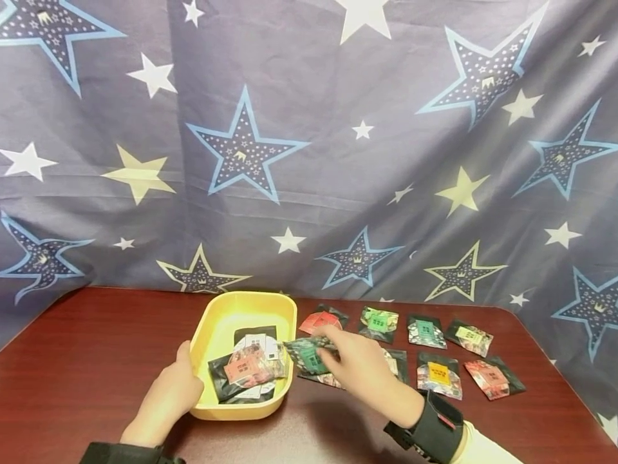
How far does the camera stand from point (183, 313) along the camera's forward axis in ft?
2.17

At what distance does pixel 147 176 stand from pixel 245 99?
0.793 ft

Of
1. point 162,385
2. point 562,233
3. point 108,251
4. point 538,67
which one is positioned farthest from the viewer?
point 108,251

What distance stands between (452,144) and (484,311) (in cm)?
48.1

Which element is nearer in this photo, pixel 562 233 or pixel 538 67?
pixel 538 67

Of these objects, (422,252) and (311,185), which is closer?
(311,185)

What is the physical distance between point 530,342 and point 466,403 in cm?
26.0

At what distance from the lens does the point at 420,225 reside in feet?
2.08

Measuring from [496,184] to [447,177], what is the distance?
90 mm

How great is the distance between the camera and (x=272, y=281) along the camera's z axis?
26.87 inches

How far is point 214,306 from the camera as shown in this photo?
0.58 m

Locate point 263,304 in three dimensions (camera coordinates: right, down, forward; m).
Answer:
(-0.087, 0.157, 0.623)

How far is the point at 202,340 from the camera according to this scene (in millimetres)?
560

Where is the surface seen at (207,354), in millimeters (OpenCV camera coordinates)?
(-172, 234, 563)

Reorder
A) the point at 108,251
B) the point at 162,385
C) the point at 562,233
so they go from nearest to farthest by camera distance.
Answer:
the point at 162,385 < the point at 562,233 < the point at 108,251

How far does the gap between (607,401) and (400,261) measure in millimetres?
430

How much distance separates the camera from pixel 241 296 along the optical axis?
1.993 ft

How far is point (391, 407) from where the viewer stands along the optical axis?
35.0cm

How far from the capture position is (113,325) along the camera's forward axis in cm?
61.6

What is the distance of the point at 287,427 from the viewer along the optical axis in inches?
18.50

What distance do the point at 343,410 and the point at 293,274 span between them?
0.29 metres

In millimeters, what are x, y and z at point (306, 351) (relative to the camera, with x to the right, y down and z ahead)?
(-2, 184, 439)

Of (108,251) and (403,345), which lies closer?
(403,345)
